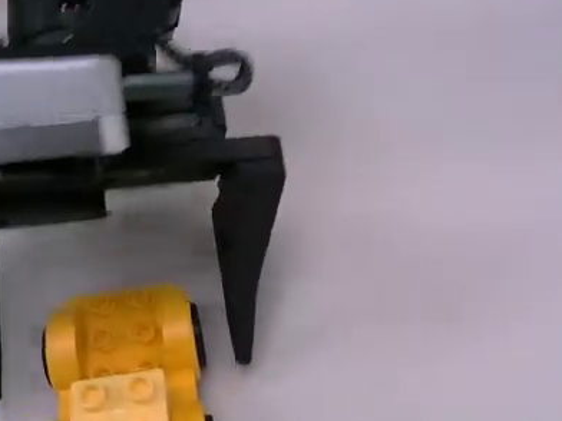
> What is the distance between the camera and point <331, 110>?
13.2 in
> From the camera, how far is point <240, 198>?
8.1 in
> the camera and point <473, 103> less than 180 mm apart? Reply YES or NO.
NO
